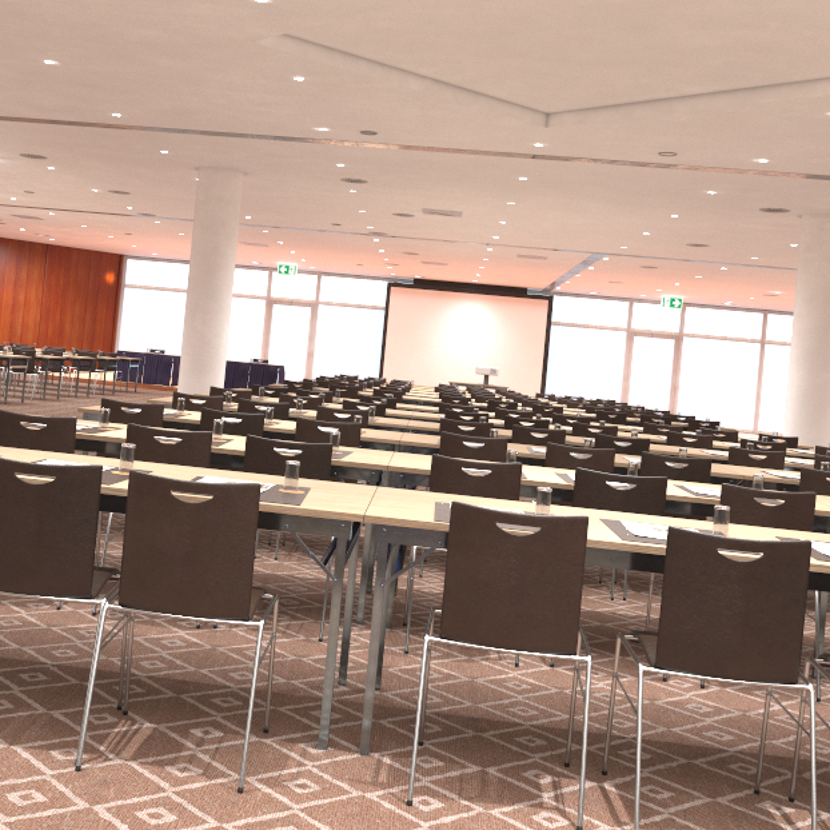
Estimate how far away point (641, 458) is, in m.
8.226
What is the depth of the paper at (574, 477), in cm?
633.6
